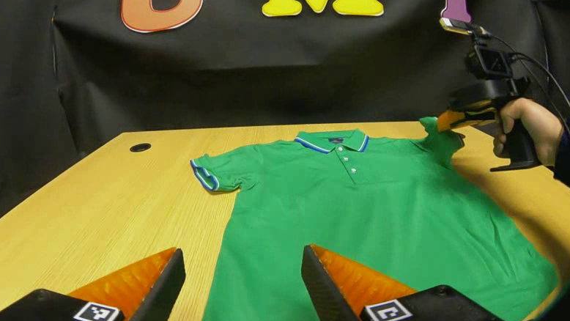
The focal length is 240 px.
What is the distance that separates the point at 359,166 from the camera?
0.381 m

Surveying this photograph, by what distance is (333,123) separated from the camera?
66.3cm

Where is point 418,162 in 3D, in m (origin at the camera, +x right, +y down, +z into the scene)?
(0.249, 0.008, 0.385)

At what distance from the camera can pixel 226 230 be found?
0.254m

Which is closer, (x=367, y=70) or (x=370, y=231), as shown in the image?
(x=370, y=231)

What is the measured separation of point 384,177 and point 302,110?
1.216 ft

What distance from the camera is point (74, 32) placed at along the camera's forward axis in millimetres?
427

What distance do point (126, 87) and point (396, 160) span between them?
2.501ft

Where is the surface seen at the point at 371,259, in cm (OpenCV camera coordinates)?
(9.1, 11.4, 20.8)

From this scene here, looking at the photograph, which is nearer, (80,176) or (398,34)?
(80,176)

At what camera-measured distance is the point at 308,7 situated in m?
0.505

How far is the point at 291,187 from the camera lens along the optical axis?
33.8cm

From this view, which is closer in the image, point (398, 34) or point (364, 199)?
point (364, 199)

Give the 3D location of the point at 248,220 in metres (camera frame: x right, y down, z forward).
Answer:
(-0.042, 0.083, 0.271)

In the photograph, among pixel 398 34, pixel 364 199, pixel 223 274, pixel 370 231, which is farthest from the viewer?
pixel 398 34

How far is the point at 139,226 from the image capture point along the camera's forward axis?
0.252 m

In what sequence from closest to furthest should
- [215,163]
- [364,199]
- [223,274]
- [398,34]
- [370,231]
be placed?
[223,274] < [370,231] < [364,199] < [215,163] < [398,34]

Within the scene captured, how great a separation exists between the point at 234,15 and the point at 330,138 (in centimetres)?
44.9

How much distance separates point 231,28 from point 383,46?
0.427 m

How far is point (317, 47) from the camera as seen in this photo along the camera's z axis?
55.2 centimetres

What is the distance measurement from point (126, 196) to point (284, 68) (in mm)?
507

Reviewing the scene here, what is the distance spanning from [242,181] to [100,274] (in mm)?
251

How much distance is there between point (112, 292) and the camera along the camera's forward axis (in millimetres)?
70
